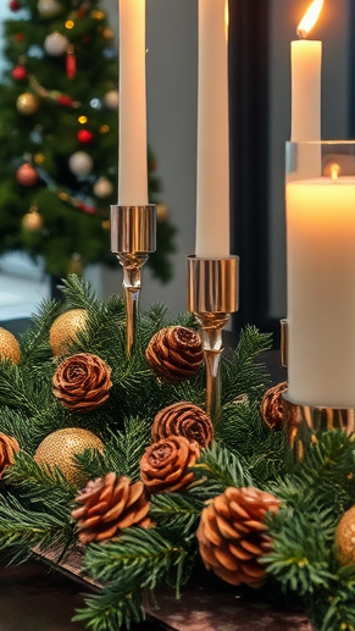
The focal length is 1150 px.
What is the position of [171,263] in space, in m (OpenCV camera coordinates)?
(-0.02, -0.19, 4.18)

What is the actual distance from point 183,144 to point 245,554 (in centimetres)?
379

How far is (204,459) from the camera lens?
662 mm

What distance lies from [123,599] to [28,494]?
0.15m

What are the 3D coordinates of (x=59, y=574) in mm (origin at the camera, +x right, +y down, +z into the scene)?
(-76, 166, 756)

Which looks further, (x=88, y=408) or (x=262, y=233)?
(x=262, y=233)

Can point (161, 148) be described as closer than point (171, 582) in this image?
No

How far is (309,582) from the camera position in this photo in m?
0.61

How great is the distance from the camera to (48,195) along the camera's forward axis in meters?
3.59

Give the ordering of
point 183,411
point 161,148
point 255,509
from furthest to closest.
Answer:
point 161,148 → point 183,411 → point 255,509

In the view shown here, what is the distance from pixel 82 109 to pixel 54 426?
9.64ft

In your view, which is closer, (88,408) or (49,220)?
(88,408)

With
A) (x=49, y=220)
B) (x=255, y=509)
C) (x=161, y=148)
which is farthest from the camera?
(x=161, y=148)

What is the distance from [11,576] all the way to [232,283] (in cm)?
24

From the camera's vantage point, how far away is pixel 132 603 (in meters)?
0.63

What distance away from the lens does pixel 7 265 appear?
399 centimetres

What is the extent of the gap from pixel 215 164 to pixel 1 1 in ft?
11.5

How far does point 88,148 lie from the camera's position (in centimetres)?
364

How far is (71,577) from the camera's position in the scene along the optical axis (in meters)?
0.75

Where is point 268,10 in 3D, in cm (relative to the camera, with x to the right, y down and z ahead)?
(35, -117, 432)

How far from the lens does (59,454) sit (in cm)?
76

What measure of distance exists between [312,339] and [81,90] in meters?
3.12

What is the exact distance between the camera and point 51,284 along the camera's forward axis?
12.9 ft
